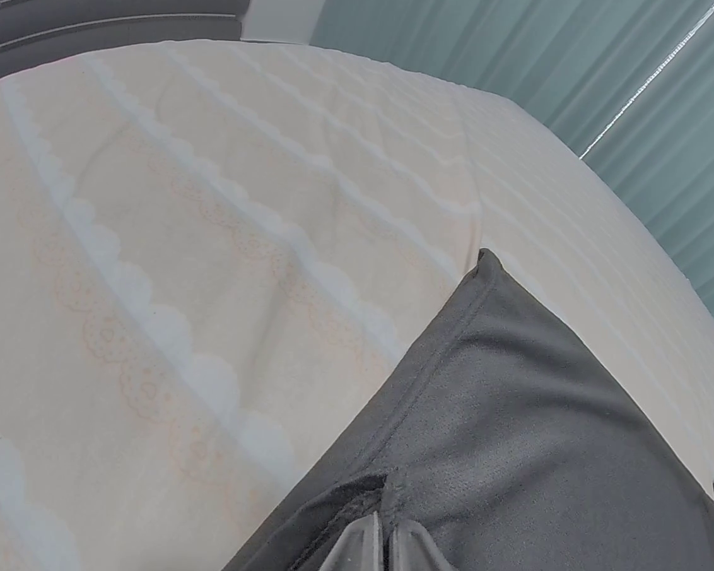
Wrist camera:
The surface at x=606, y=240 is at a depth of 0.443 m.
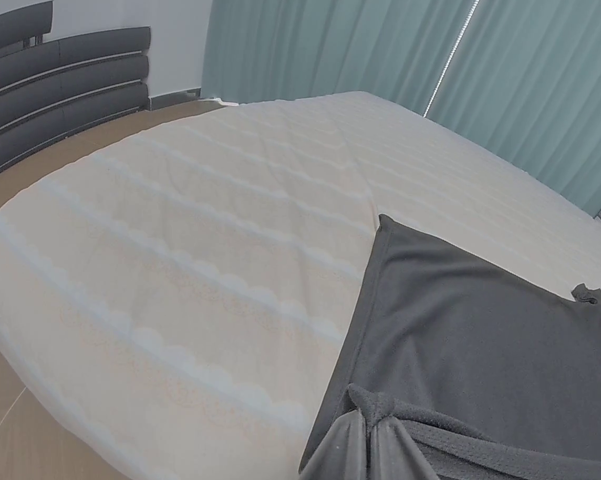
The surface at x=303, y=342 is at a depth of 0.201 m.
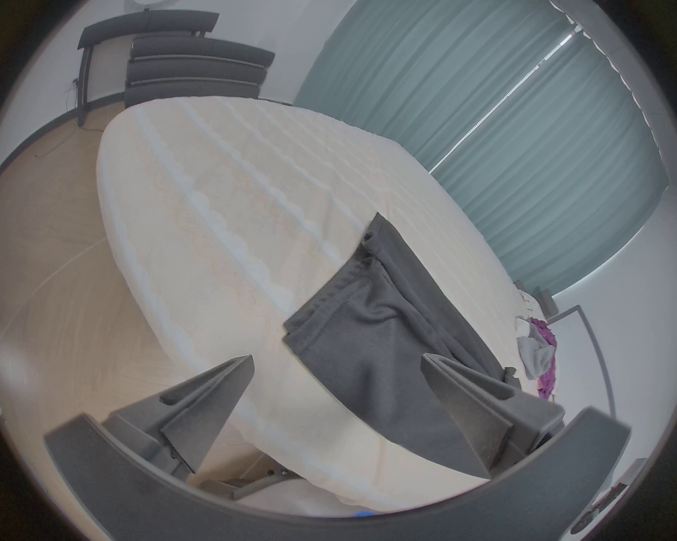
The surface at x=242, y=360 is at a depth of 0.082 m.
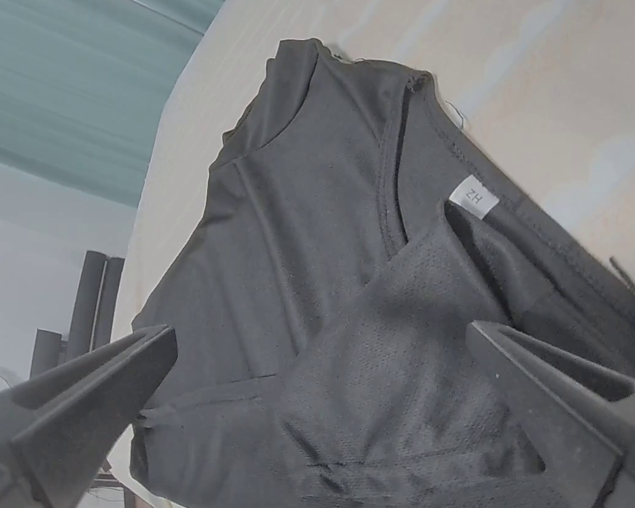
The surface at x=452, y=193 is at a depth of 0.144 m.
